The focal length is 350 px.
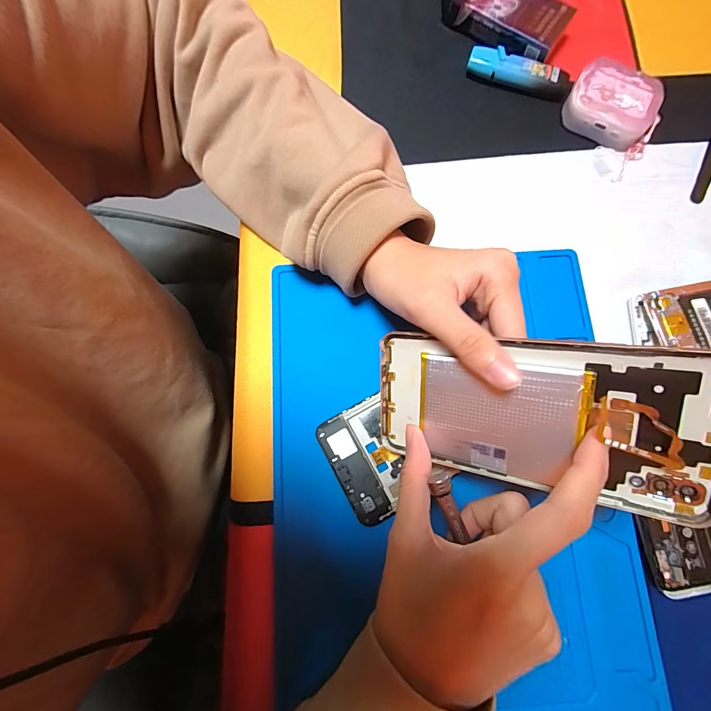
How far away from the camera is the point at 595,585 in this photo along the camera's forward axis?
0.21 m

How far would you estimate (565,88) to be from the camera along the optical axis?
11.13 inches

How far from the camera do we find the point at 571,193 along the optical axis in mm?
268

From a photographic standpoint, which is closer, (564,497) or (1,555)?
(564,497)

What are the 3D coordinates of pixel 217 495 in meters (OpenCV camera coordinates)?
(-0.158, 0.163, 0.407)

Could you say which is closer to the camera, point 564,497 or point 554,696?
point 564,497

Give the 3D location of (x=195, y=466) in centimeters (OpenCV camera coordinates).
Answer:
(-17.0, 11.9, 37.6)

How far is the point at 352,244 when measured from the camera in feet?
0.67

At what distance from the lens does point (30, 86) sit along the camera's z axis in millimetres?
198

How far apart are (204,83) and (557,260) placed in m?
0.28

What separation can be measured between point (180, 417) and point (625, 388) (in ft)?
1.18

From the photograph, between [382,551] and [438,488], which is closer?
[438,488]

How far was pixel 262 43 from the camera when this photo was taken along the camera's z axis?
0.791 ft

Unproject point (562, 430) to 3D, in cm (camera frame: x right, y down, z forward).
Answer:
(9.7, 3.5, 15.5)

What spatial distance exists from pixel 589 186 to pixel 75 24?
1.152ft

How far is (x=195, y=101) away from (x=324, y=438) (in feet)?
0.81

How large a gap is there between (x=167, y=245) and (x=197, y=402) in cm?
23.7

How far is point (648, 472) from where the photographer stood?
14.4 centimetres

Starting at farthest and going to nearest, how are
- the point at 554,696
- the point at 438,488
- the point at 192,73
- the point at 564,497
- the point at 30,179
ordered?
1. the point at 192,73
2. the point at 30,179
3. the point at 554,696
4. the point at 438,488
5. the point at 564,497

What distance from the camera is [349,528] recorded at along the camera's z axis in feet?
0.71

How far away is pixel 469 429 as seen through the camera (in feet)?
0.59

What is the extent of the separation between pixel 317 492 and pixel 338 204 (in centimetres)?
17.9

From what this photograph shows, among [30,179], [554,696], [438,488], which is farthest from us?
[30,179]
